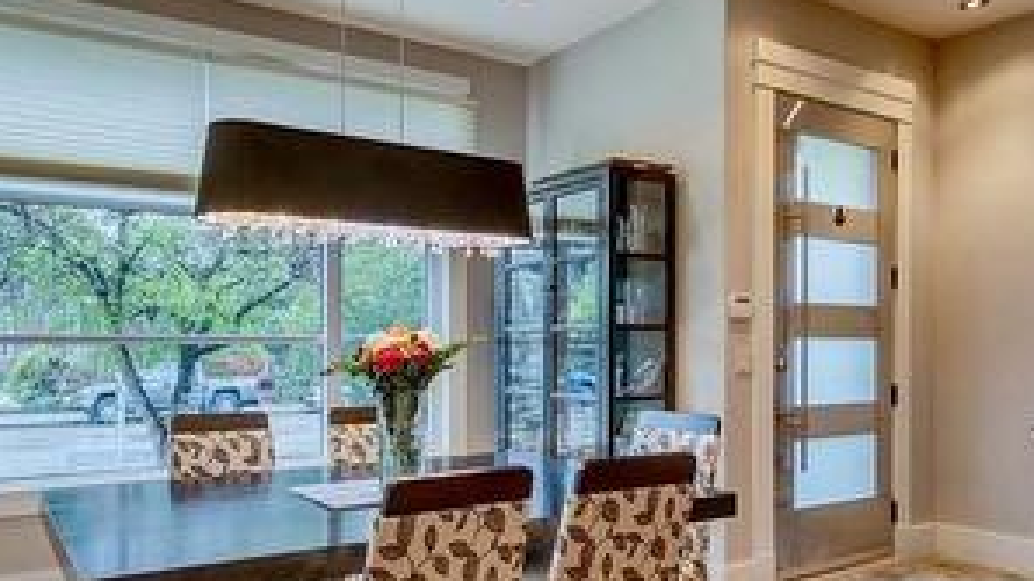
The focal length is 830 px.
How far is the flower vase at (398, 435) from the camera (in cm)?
263.8
